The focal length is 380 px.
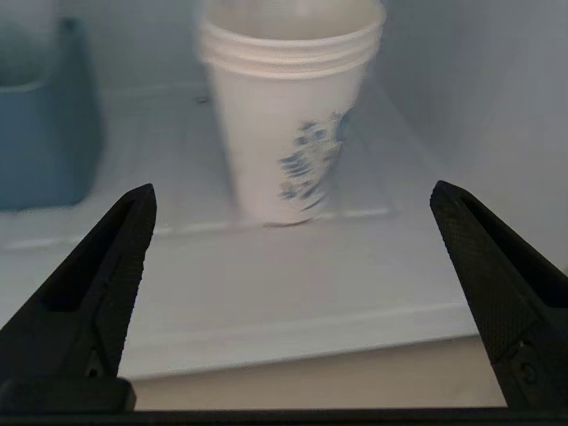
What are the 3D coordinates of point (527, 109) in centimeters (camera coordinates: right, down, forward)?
(10.2, -4.3, 16.7)

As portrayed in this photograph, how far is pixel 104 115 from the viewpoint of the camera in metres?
0.290

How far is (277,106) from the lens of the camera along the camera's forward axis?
0.173m

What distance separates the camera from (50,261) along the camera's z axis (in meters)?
0.201

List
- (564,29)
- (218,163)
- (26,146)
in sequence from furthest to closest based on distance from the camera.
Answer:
1. (218,163)
2. (26,146)
3. (564,29)

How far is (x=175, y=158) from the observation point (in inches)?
10.29

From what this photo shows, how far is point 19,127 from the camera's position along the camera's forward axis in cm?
18.3

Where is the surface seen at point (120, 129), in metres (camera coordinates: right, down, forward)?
(-0.121, -0.062, 0.280)

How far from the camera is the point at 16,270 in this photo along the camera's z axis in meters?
0.196

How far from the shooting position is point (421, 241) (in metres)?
0.220

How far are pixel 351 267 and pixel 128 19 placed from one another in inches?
9.38

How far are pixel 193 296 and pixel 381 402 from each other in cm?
11.6

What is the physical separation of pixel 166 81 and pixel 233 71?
0.578 feet

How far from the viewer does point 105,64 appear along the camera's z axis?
302mm

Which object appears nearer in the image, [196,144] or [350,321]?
[350,321]

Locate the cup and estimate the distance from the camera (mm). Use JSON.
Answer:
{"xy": [293, 112], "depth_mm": 176}

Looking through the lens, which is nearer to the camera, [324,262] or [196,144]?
[324,262]

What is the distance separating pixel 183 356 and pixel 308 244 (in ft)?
0.285
